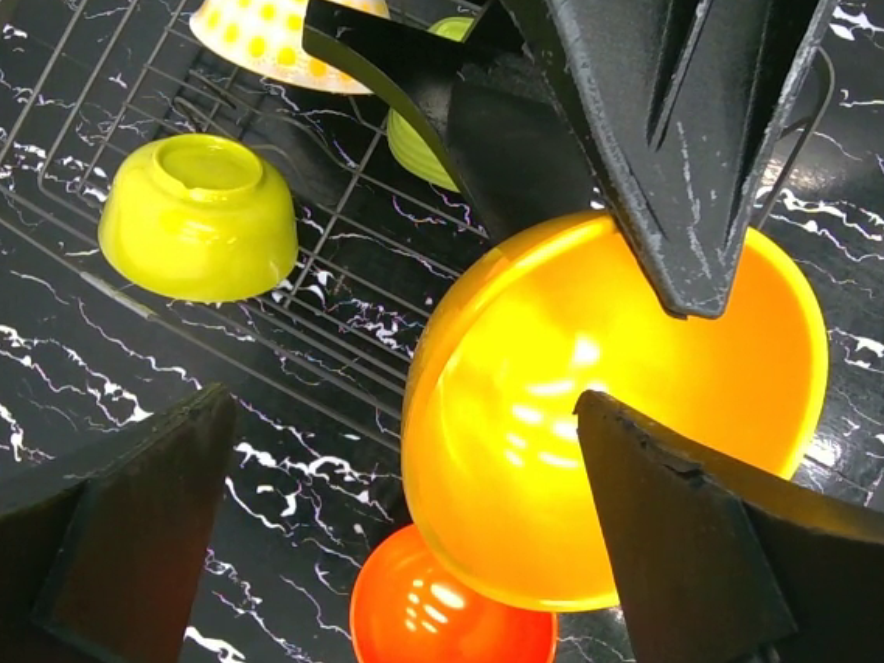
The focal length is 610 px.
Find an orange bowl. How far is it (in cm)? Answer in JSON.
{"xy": [556, 315], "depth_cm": 18.5}
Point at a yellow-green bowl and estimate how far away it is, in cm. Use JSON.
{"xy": [198, 225], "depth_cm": 30.8}
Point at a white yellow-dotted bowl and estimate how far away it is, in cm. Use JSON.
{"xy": [249, 20], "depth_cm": 30.4}
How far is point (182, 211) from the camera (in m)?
0.31
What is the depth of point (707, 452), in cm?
10.2
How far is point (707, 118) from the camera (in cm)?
12.0
